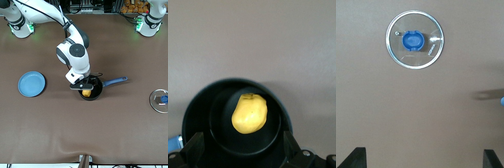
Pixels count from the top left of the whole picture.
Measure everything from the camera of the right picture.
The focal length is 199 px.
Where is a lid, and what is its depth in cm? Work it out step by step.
Location: (415, 39)
Opposite edges: (414, 10), (414, 68)
Size in pixels = 68 - 10 = 58 px
Real size ≈ 17.2 cm
Depth = focal length * real size / size in pixels = 199 * 17.2 / 58 = 59.0 cm
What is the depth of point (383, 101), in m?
0.647
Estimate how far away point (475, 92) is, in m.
0.638
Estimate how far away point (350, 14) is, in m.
0.585
